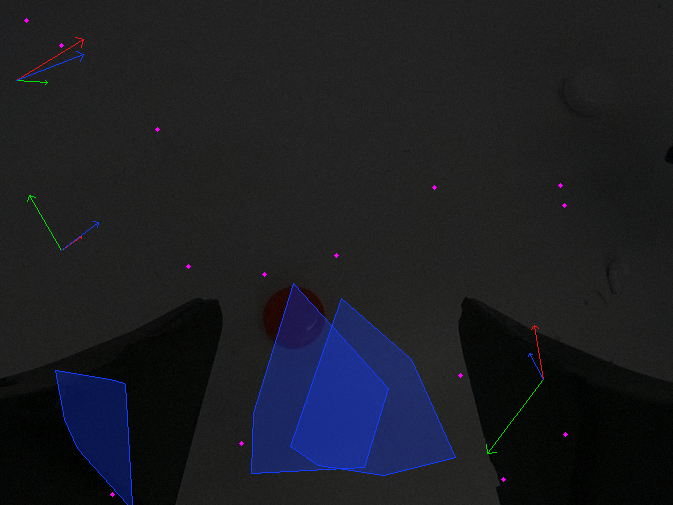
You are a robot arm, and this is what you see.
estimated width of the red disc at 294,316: 4.9cm
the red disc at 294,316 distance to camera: 32.4cm
